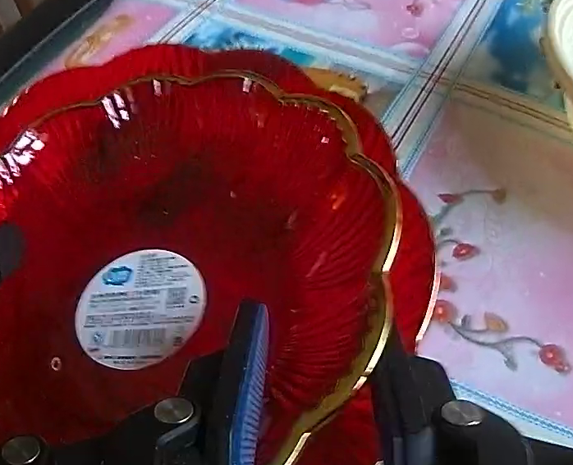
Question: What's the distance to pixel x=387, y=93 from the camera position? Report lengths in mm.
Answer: 234

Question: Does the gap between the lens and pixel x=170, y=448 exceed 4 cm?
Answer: Yes.

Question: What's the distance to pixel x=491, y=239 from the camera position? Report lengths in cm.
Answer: 18.7

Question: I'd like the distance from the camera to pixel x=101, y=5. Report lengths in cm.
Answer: 30.6

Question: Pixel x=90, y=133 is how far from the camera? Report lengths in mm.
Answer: 194

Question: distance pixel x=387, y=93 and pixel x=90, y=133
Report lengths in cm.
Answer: 13.7

